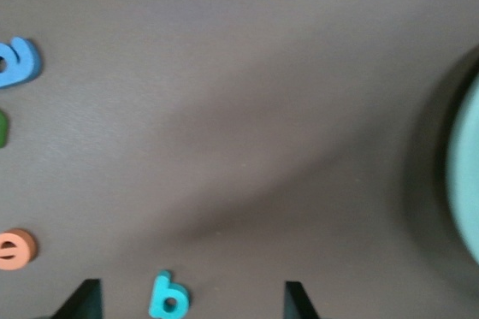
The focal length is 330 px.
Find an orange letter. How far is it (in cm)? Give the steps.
Location: (12, 250)
Endpoints: (5, 231), (21, 268)
Apparent size = sqrt((21 - 5)^2 + (268 - 231)^2) = 40 px
Physical size: about 2.6 cm
Depth = focal length * physical size / apparent size = 330 * 2.6 / 40 = 21.4 cm
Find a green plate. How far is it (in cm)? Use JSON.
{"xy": [473, 176], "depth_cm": 20.0}
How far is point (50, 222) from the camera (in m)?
0.217
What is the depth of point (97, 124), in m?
0.206
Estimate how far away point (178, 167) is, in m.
0.212
